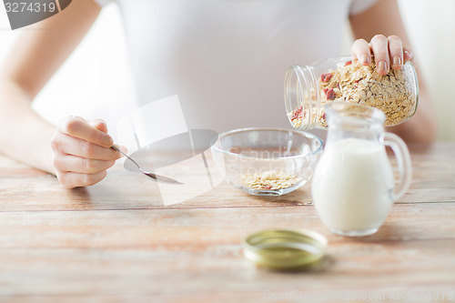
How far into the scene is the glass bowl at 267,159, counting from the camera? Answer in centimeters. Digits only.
93.2
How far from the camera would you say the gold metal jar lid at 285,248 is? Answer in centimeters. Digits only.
77.2
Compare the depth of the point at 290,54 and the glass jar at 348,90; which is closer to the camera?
glass jar at 348,90
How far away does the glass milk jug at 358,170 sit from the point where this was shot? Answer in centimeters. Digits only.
78.7
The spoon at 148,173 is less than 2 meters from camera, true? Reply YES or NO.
YES.
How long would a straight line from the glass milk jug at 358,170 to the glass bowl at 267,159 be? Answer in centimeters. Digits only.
16.9
